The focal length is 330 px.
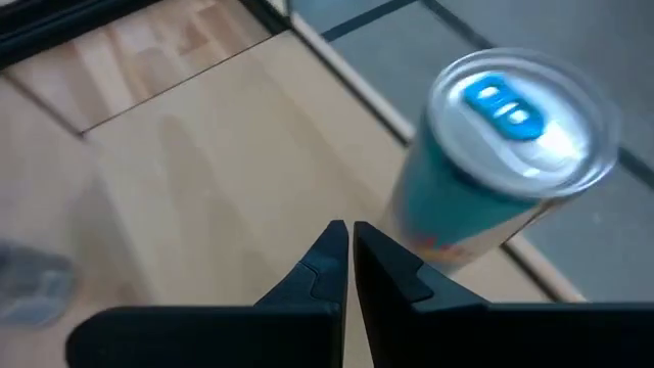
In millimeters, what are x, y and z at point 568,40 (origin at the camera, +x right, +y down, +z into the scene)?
(1130, -653, 1524)

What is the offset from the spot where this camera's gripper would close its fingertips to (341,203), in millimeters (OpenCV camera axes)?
(1, -3, 120)

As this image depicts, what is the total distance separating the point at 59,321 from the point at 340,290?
283 mm

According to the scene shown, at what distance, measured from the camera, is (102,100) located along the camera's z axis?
0.339 meters

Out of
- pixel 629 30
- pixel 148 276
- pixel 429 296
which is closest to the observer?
pixel 429 296

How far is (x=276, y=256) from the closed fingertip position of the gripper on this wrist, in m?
0.118

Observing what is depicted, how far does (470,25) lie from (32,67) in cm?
171.9

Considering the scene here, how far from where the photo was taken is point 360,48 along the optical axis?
5.032 feet

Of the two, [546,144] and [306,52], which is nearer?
[546,144]

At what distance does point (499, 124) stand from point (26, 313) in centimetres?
29.6

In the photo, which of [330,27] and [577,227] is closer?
[577,227]

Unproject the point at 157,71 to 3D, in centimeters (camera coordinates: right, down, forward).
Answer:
(-17.9, -11.8, 35.3)

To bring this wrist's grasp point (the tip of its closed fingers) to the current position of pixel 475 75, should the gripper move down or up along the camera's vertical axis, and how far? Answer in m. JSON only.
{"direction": "up", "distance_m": 0.051}

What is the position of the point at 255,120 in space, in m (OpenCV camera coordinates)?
(-0.055, -0.048, 0.263)

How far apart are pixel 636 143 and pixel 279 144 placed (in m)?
1.594

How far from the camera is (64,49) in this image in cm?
37.6

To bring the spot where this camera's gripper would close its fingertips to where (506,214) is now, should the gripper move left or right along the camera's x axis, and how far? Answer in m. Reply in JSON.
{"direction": "right", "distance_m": 0.043}

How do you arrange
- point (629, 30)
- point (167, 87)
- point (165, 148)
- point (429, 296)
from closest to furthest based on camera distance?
point (429, 296) → point (165, 148) → point (167, 87) → point (629, 30)

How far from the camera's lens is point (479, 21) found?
1.598 m

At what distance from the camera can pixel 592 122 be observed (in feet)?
0.307

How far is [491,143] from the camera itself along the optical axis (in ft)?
0.304

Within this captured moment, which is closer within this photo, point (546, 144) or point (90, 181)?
point (546, 144)

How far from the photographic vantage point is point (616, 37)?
151.7 cm

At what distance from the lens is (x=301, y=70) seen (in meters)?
0.286

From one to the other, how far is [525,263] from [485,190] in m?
0.156

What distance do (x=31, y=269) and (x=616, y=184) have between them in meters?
1.581

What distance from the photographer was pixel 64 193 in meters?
0.293
